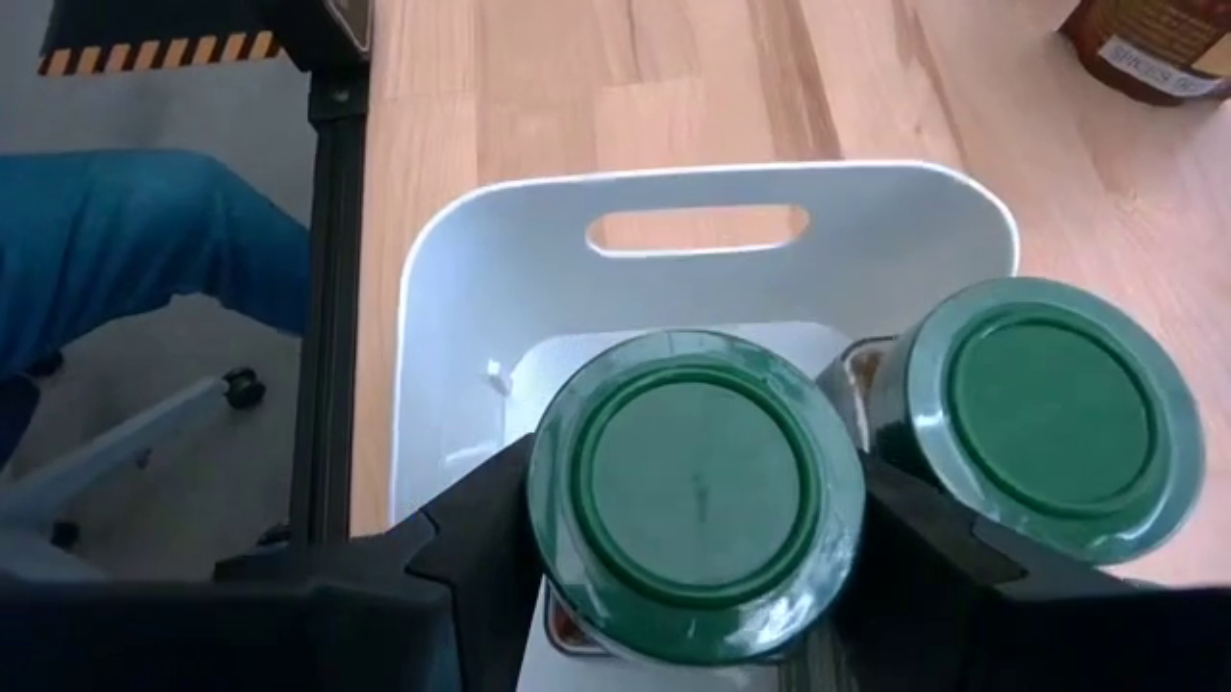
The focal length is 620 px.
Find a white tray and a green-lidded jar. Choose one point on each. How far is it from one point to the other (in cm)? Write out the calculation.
White tray: at (524, 300), depth: about 18.5 cm
Green-lidded jar: at (695, 487), depth: about 7.7 cm
Difference across the image: about 4.9 cm
Depth difference = 18.5 - 7.7 = 10.8 cm
Straight-line distance = sqrt(difference across the image^2 + depth difference^2) = sqrt(4.9^2 + 10.8^2) = 11.9 cm
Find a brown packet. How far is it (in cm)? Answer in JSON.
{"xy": [1151, 45], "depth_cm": 22.7}
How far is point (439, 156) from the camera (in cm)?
24.4
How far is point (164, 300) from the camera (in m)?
0.62
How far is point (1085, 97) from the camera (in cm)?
24.4
